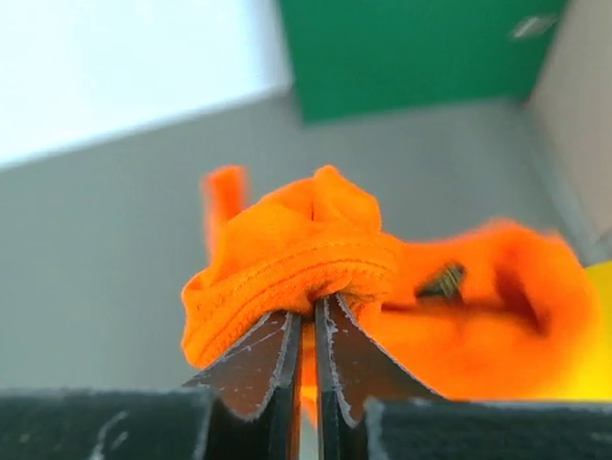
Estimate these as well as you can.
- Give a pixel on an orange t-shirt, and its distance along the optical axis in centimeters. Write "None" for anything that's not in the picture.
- (x=299, y=246), 13.0 centimetres
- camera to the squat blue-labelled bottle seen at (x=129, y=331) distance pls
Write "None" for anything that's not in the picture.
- None
